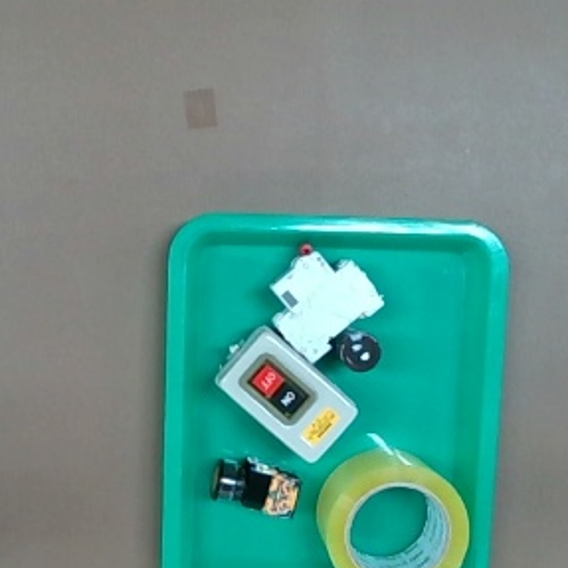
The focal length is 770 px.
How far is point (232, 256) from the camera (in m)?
0.61
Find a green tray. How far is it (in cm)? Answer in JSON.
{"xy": [192, 438], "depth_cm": 61.6}
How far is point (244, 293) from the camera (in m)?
0.62
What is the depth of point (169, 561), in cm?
61.8
